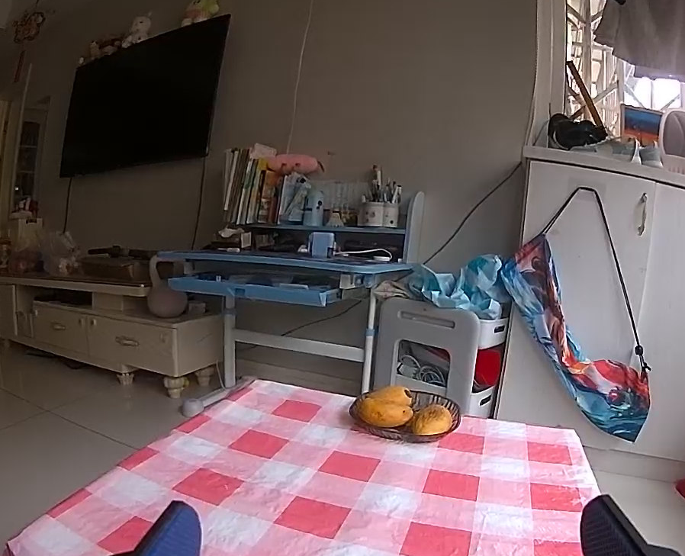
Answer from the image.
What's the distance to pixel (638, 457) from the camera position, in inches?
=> 49.0 in
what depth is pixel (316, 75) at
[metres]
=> 1.843 m
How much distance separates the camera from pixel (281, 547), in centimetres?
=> 32.9 cm
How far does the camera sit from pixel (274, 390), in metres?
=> 0.689 m
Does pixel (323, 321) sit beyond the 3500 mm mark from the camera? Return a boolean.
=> false
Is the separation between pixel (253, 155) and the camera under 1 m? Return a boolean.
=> false
